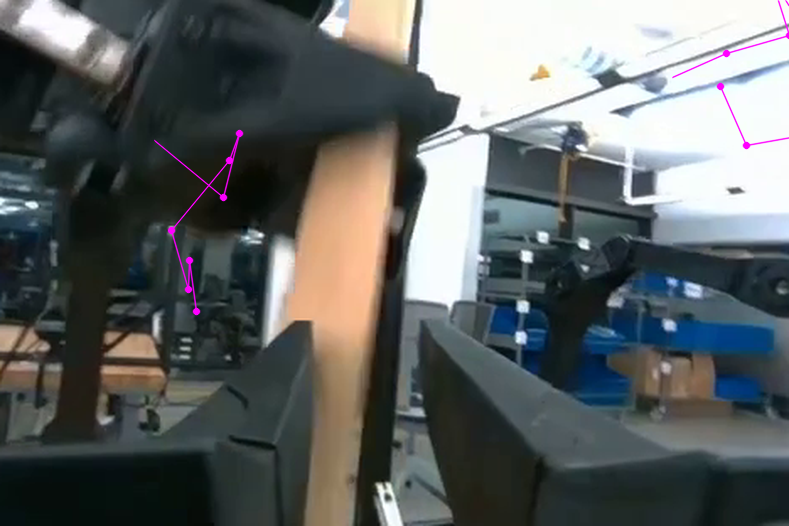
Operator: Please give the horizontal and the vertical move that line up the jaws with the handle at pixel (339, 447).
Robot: 0.7cm left and 1.9cm down.
